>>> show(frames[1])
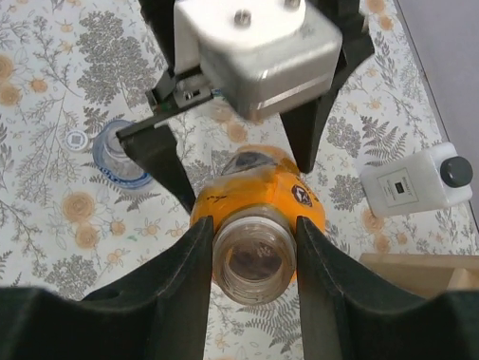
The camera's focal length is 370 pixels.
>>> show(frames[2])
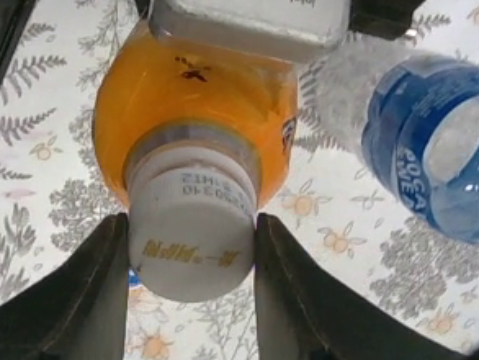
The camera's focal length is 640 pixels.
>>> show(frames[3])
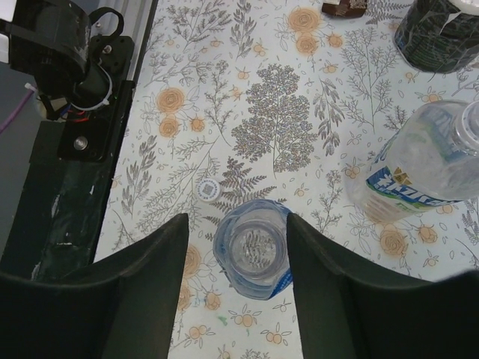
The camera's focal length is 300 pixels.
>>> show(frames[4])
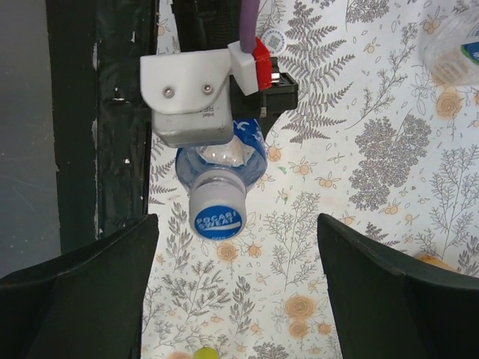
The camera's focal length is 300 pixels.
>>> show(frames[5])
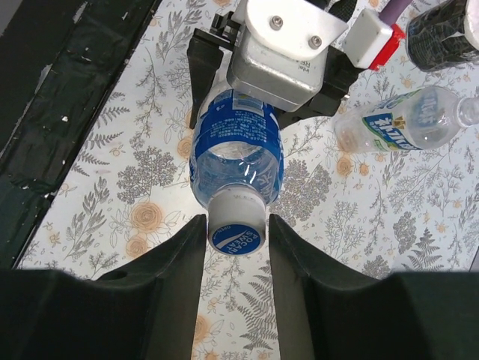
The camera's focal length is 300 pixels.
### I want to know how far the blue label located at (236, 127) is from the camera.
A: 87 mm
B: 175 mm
B: 175 mm

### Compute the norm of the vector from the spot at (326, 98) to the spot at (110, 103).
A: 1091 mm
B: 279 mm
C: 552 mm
B: 279 mm

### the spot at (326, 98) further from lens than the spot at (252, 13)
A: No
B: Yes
B: Yes

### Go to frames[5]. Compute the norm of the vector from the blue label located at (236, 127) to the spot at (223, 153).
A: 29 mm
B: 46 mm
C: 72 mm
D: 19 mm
D: 19 mm

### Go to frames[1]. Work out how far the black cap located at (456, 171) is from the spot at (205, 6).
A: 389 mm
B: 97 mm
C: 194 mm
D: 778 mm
A: 389 mm

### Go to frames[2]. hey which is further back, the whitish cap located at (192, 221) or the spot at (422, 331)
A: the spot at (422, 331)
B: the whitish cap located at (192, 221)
A: the spot at (422, 331)

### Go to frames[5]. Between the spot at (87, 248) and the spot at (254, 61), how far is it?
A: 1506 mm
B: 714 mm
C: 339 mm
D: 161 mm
C: 339 mm

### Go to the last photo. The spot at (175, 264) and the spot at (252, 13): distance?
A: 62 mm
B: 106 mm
B: 106 mm

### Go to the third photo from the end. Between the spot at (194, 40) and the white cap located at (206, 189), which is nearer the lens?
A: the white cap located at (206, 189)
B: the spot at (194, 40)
A: the white cap located at (206, 189)

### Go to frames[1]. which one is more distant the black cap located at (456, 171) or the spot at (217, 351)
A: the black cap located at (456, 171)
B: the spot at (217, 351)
B: the spot at (217, 351)

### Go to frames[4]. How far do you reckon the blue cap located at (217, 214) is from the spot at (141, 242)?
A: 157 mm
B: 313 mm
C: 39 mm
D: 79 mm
C: 39 mm

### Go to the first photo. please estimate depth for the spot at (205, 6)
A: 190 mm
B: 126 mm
B: 126 mm

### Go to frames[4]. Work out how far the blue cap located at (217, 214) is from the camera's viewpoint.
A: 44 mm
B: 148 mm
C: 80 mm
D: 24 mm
B: 148 mm

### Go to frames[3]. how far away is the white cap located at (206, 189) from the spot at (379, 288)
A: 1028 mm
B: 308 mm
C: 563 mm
B: 308 mm

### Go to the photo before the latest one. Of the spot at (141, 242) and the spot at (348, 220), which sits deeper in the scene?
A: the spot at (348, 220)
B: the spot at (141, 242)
A: the spot at (348, 220)

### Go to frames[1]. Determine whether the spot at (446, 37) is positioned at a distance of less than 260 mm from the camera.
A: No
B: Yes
A: No

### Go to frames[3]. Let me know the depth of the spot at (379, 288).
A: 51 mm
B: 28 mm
A: 51 mm

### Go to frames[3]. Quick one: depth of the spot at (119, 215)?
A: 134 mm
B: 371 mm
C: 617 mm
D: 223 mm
B: 371 mm

